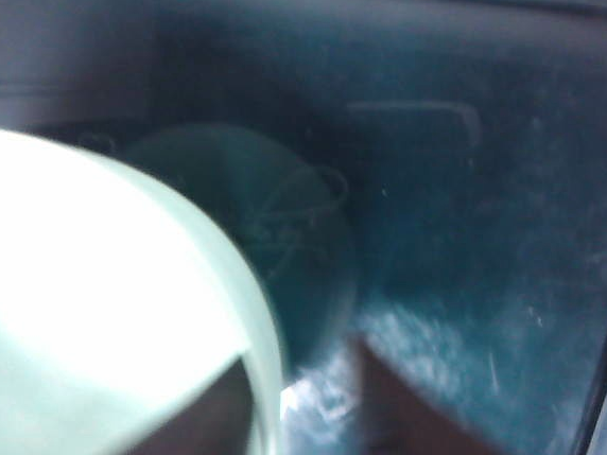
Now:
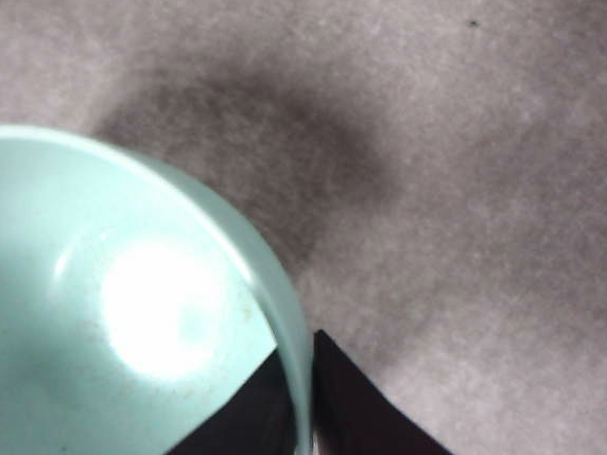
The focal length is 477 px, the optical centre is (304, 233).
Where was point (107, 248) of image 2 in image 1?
out of view
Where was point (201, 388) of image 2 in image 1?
out of view
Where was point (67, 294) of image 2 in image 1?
out of view
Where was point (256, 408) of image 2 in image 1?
on the gripper
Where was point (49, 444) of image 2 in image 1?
out of view
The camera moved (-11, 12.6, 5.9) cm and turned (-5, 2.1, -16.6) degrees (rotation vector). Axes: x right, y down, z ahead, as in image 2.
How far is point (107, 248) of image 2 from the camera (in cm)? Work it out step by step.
Match in image 1: out of view, so can't triangulate
Estimated depth ≈ 15.1 cm
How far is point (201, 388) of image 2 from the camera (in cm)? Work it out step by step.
Match in image 1: out of view, so can't triangulate
Estimated depth ≈ 15.7 cm
